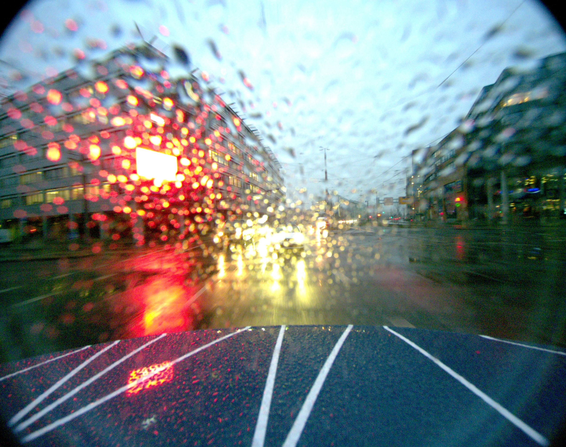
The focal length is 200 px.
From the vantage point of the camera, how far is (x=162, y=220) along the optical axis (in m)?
31.1

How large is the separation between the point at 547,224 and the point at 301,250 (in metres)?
32.7

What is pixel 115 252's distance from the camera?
1313 cm

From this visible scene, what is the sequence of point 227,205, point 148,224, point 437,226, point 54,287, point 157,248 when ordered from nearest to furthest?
point 54,287 → point 157,248 → point 437,226 → point 148,224 → point 227,205

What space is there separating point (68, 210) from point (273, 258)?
3487 centimetres

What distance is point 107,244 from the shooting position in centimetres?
2159

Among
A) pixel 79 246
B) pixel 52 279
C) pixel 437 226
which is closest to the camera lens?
pixel 52 279

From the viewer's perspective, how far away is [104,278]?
22.4 feet

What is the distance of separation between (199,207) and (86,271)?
80.2 feet

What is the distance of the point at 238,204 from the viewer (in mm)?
39089

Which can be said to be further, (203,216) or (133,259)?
(203,216)

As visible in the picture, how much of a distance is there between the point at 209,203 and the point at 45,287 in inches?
1041

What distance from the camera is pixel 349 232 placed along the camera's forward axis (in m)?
24.0

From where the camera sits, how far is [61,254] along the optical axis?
40.9ft

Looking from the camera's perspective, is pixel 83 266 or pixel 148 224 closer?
pixel 83 266

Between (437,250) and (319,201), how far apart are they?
14731 mm

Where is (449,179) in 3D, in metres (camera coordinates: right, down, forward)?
(44.76, -12.35, 53.72)

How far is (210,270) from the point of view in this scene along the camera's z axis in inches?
287

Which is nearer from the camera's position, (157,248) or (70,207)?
(157,248)

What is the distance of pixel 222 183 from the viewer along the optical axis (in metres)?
34.4

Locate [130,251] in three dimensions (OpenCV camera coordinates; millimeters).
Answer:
(-10417, 1759, 13435)

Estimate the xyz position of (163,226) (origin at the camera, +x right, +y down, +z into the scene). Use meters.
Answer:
(-21.18, 0.04, 34.74)

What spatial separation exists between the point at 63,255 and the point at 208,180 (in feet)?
71.3
